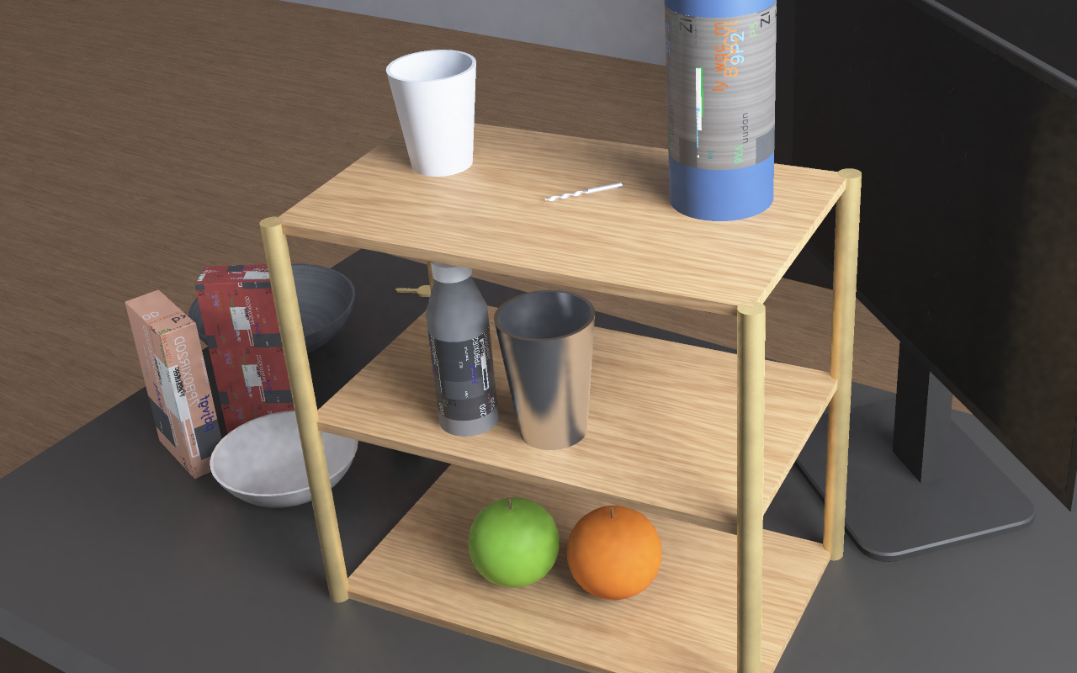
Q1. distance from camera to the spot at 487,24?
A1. Maybe 5.20m.

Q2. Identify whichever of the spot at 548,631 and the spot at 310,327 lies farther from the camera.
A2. The spot at 310,327, it's more distant.

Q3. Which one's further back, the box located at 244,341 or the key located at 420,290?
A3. My answer is the key.

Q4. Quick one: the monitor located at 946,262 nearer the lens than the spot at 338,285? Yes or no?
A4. yes

